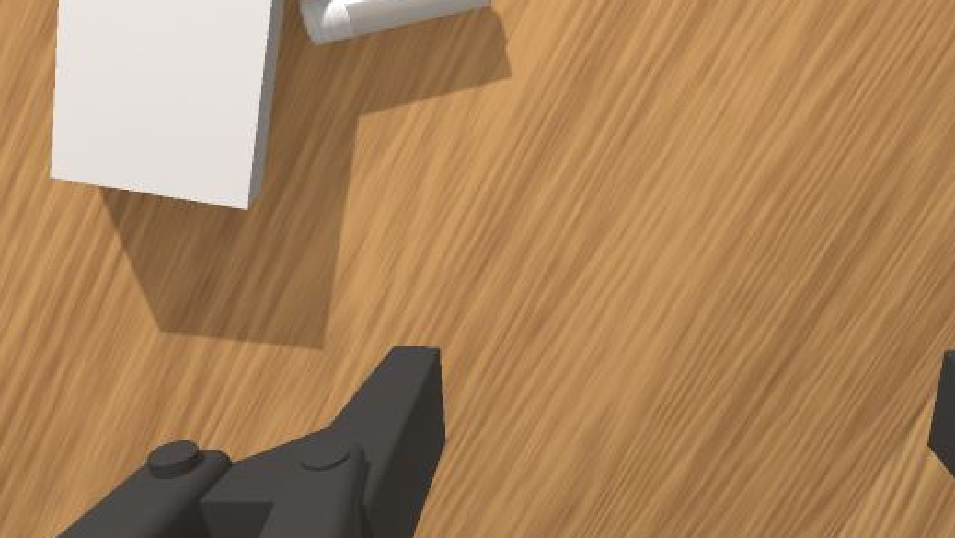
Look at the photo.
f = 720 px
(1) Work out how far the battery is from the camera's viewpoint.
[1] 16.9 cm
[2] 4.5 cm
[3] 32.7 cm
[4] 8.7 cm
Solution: [1] 16.9 cm
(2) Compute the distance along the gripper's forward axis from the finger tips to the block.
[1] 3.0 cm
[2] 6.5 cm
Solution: [2] 6.5 cm
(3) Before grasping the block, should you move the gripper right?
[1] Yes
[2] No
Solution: [2] No
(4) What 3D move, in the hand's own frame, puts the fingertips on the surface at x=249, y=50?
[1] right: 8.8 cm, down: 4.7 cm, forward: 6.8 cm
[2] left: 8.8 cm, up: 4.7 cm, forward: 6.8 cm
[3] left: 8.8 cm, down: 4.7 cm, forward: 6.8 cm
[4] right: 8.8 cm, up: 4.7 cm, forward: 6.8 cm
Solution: [2] left: 8.8 cm, up: 4.7 cm, forward: 6.8 cm
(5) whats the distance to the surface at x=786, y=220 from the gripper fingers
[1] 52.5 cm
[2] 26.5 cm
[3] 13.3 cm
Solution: [3] 13.3 cm
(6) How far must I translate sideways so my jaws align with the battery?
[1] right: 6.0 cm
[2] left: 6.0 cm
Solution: [2] left: 6.0 cm
